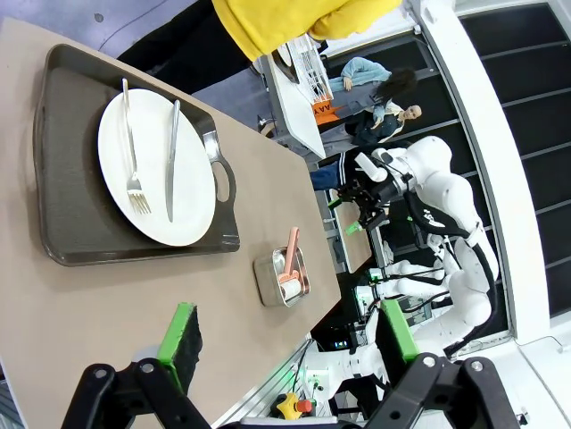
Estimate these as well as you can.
* **the pan @ (x=283, y=274) to the surface at (x=546, y=115) straight line (centimetres):** 449
* **direct distance the surface at (x=497, y=152)–the surface at (x=385, y=28) (centimetres):** 225
* **camera-nearest of the surface at (x=231, y=110) and the pan @ (x=283, y=274):** pan @ (x=283, y=274)
* **distance camera to the surface at (x=546, y=115) (centimetres):** 312
* **the surface at (x=355, y=350) rearward offset from the surface at (x=20, y=238) (centimetres):** 82
